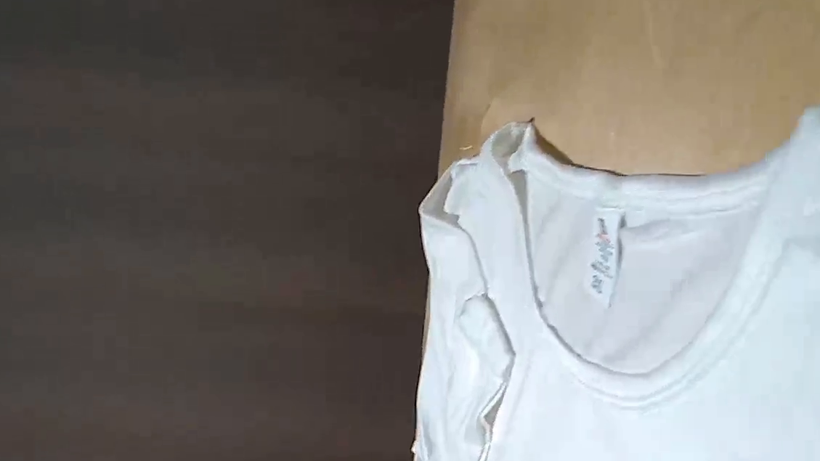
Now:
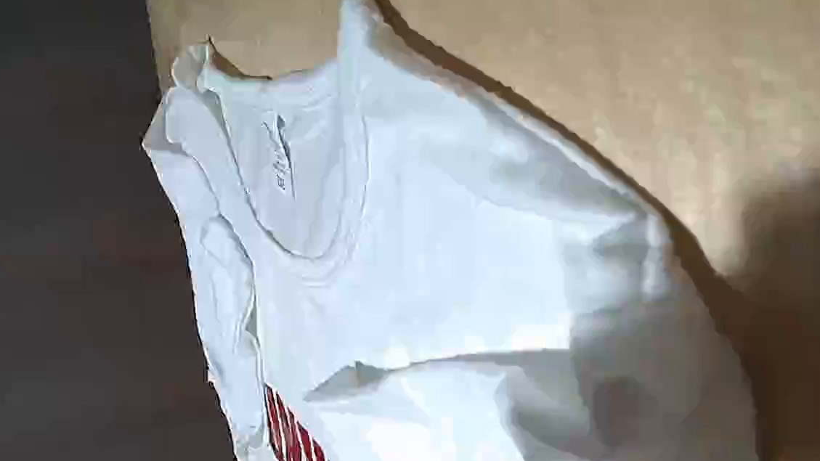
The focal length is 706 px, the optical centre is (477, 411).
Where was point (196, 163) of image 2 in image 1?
[470, 238]
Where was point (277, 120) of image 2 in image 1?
[620, 219]
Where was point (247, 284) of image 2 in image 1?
[502, 373]
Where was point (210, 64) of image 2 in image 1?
[531, 145]
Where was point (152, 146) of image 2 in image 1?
[427, 211]
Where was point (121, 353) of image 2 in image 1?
[312, 392]
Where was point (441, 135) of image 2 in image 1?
out of view
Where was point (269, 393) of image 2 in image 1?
out of view
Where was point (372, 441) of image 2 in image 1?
out of view
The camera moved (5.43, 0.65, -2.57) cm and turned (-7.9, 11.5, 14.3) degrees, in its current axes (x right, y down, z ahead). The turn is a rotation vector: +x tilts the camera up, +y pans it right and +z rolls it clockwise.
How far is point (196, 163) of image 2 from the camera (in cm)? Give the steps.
Same point in image 1: (470, 238)
Lens distortion: too large to triangulate
Depth by eye ≈ 39.7 cm
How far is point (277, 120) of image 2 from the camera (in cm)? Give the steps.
Same point in image 1: (620, 219)
Lens distortion: too large to triangulate
Depth by eye ≈ 25.5 cm
